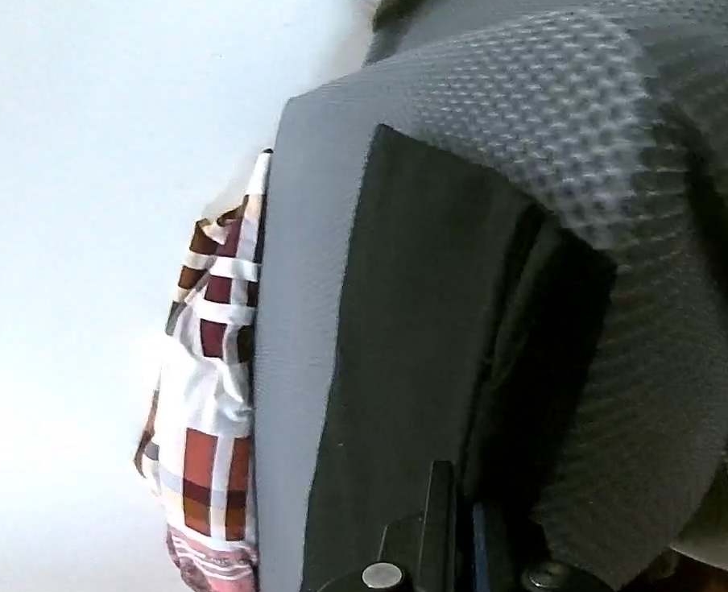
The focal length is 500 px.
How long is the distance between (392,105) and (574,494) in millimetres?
165

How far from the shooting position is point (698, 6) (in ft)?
0.46

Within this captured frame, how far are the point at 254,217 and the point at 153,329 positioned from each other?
0.905ft

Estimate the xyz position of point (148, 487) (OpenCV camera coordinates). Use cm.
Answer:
(-40.6, 32.9, 79.3)

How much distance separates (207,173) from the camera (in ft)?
2.25

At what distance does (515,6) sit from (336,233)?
16.3cm

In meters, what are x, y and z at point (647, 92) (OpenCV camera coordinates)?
(0.053, -0.042, 0.080)

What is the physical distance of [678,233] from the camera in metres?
0.09

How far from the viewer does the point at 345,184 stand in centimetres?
26.0

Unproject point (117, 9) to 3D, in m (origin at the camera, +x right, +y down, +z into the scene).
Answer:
(-0.381, -0.419, 0.570)

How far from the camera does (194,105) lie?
65.1 cm

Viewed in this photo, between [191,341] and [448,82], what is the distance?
57.7cm

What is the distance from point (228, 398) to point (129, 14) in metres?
0.57

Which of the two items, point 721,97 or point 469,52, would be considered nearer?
point 721,97

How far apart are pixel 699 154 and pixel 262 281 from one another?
1.777ft

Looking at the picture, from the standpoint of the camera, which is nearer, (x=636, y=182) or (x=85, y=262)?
(x=636, y=182)

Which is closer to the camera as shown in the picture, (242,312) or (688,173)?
(688,173)

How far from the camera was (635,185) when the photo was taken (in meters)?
0.08

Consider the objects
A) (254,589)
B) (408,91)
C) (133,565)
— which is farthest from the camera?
(133,565)

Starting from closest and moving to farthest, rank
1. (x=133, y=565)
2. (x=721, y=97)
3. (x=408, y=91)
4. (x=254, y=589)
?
(x=721, y=97)
(x=408, y=91)
(x=254, y=589)
(x=133, y=565)

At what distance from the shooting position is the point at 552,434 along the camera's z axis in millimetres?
97

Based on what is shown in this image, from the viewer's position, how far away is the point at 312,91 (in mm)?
389

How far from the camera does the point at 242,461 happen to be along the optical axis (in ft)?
2.06
